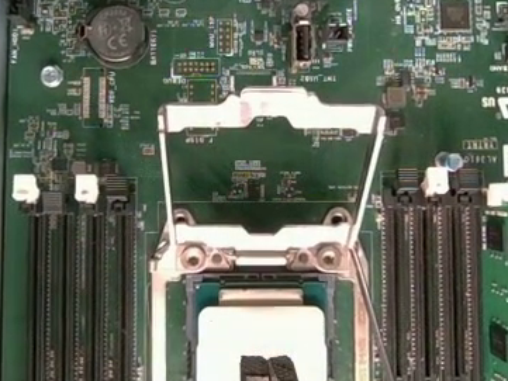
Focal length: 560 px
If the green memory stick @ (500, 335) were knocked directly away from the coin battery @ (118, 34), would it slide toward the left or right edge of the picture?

right

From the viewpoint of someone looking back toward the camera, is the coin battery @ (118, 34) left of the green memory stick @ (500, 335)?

no

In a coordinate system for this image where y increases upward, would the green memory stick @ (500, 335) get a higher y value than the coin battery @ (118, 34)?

no

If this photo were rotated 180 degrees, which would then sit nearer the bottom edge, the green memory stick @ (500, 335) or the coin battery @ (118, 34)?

the coin battery

